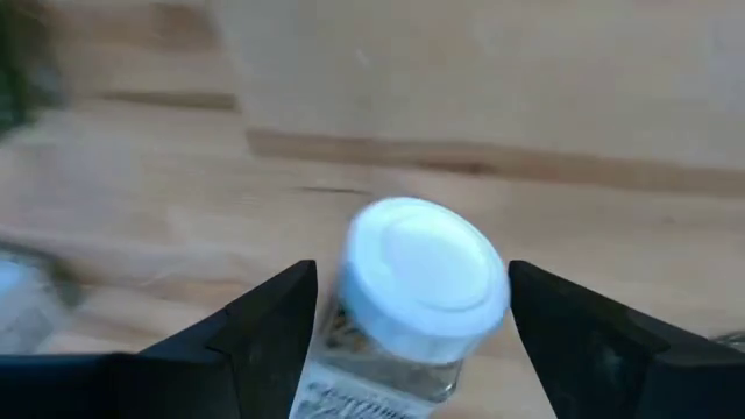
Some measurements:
[INFO] estimated depth of the white cap: 10 cm.
